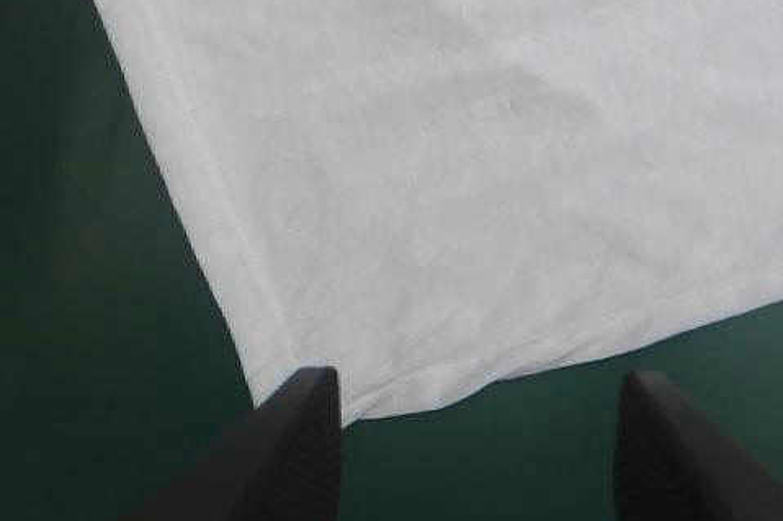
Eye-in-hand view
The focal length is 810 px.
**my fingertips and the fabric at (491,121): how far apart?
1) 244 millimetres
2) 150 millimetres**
2) 150 millimetres

